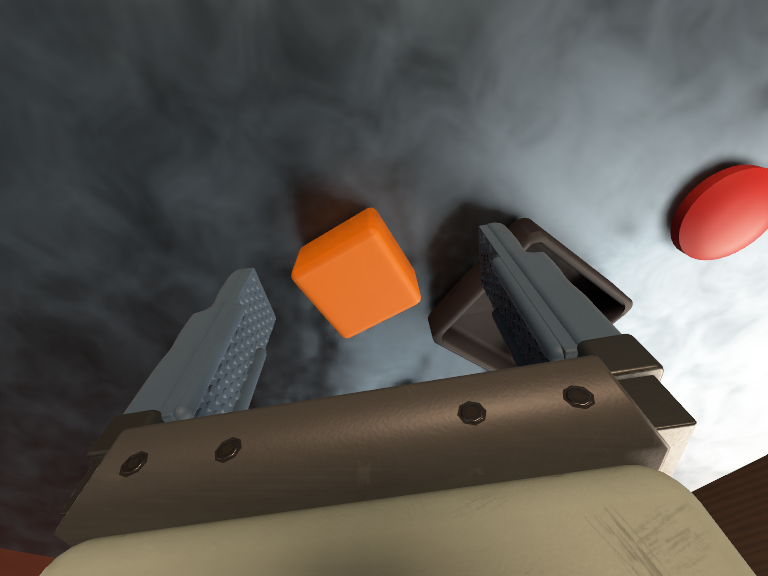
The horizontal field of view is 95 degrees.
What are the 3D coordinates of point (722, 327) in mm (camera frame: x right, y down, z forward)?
(355, 41, 368)

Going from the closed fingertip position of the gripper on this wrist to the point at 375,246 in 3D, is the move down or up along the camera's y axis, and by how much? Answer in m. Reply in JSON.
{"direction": "up", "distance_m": 0.023}

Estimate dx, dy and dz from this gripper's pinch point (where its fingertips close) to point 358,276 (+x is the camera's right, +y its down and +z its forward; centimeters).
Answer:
(-1.3, -0.3, 10.4)

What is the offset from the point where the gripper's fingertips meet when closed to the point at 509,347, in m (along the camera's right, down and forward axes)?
(0.048, 0.026, -0.037)

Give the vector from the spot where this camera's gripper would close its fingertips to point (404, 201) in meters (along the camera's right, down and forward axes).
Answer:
(0.022, -0.063, 0.126)

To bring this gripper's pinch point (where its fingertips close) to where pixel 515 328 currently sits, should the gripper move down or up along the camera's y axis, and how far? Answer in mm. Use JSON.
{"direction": "down", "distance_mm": 19}

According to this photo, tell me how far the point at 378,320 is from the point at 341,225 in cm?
8.1

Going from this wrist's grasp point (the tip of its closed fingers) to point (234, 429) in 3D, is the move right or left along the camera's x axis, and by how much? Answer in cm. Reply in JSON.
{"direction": "left", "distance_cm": 2.2}

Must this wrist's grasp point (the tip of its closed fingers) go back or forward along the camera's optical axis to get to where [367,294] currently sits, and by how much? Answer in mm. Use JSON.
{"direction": "forward", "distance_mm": 112}

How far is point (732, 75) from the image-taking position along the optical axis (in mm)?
242

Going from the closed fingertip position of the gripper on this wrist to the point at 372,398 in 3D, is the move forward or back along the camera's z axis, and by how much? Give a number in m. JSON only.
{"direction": "back", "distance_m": 0.088}

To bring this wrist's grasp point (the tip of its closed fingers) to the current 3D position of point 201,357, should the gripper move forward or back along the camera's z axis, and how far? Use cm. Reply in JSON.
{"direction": "back", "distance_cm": 5.1}

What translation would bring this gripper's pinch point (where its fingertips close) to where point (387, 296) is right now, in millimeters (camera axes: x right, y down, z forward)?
(9, 12, 114)

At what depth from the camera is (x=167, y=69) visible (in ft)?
0.740

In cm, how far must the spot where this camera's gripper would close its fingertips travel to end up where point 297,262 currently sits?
12.9

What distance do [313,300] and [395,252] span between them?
72 mm

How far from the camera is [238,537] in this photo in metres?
0.049

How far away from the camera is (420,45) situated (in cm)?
22.5

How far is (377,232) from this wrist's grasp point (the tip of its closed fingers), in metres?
0.095

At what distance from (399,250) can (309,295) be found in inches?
3.16
